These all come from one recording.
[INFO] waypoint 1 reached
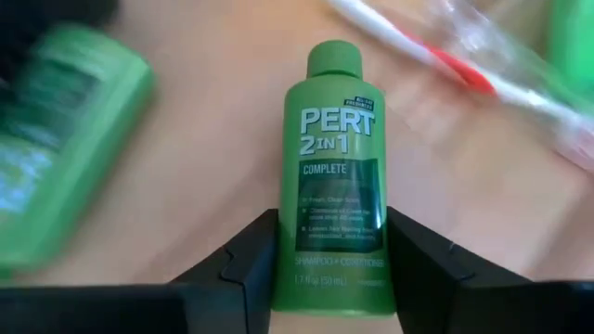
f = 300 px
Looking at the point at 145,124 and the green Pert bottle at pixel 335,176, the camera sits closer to the green Pert bottle at pixel 335,176.
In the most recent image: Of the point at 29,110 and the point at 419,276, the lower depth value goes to the point at 419,276.
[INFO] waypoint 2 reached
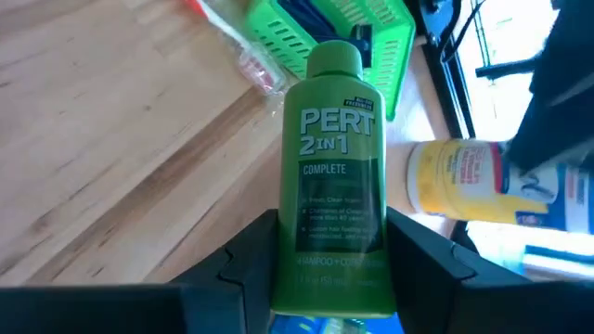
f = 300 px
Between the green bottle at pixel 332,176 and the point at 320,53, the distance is 5 cm.
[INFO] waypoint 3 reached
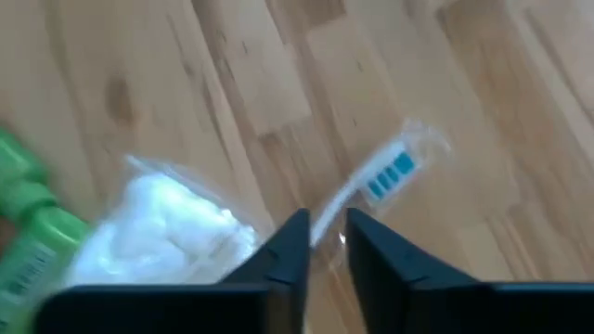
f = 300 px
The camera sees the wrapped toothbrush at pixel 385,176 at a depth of 16 cm.
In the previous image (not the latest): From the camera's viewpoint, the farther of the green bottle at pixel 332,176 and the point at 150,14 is the point at 150,14.
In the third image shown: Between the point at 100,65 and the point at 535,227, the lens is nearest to the point at 535,227.
